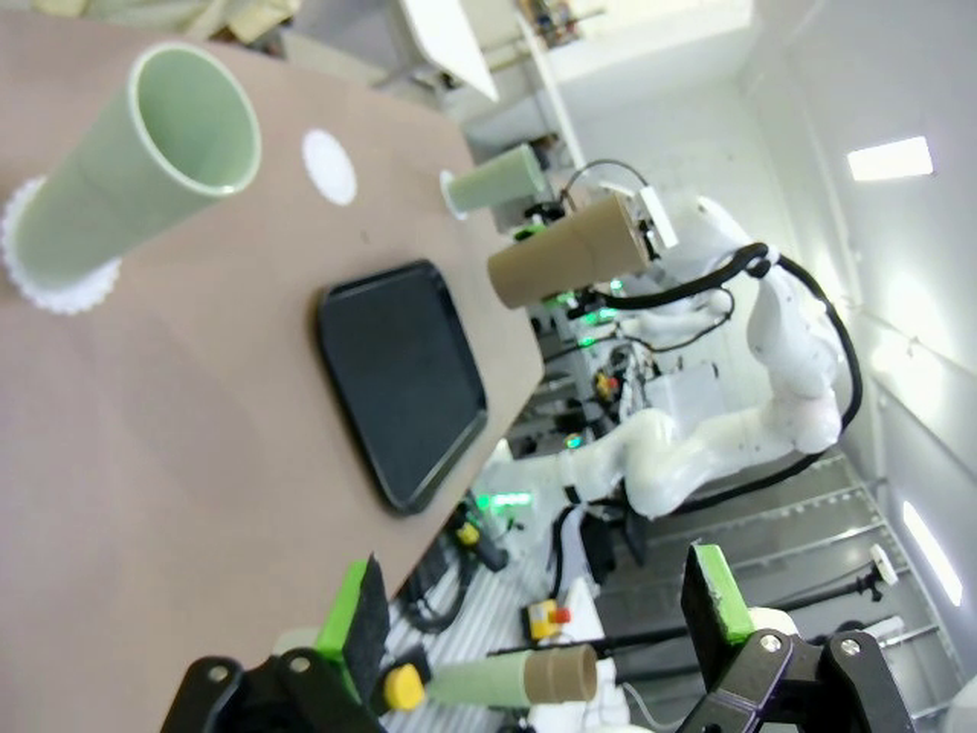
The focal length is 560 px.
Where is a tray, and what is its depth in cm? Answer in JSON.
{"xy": [402, 382], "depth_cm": 65.2}
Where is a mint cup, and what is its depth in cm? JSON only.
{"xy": [147, 161], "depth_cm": 19.5}
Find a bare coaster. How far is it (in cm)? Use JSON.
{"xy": [328, 165], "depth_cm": 61.7}
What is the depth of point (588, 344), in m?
2.341
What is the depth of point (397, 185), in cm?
77.7
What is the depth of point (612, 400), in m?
2.482
